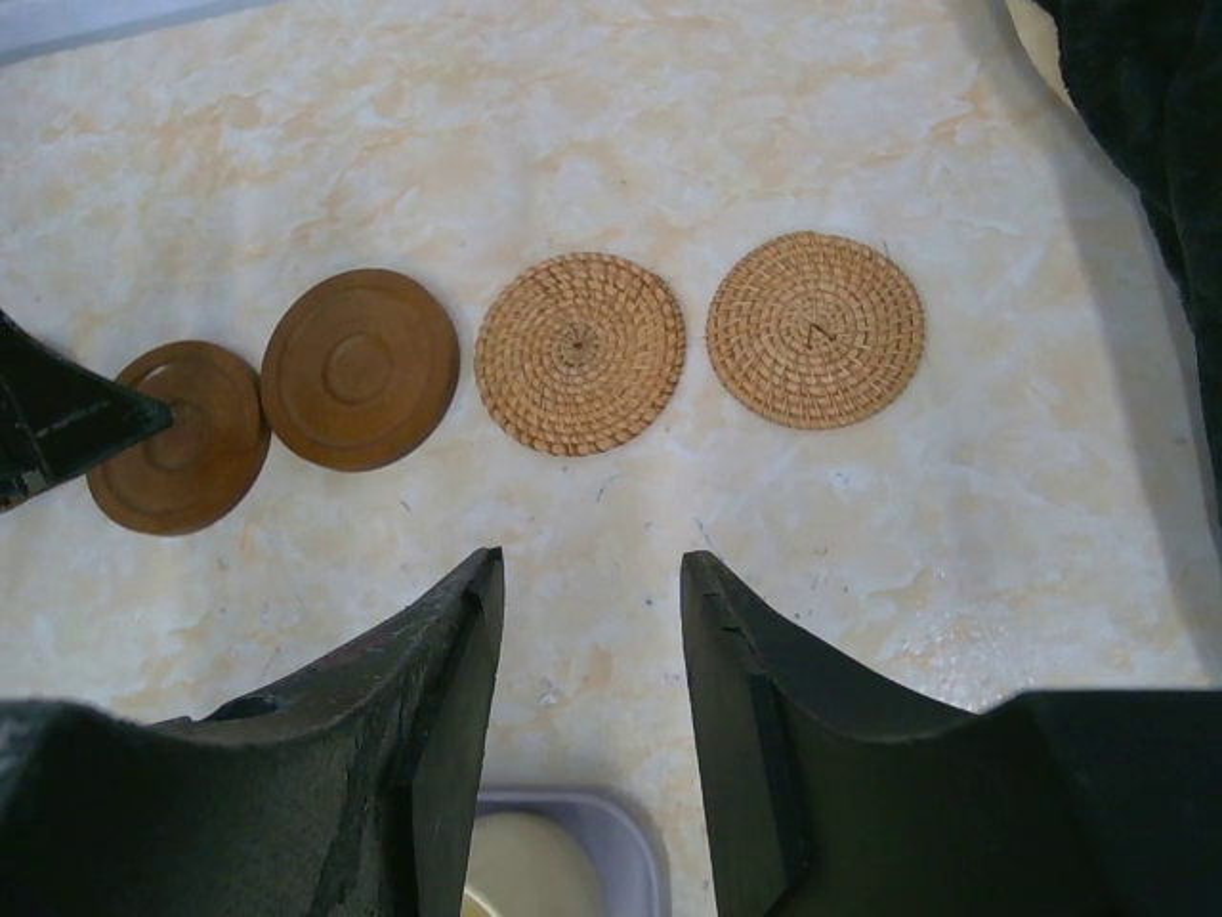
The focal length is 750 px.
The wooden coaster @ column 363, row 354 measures 10.8 cm across.
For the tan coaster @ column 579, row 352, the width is 10.5 cm.
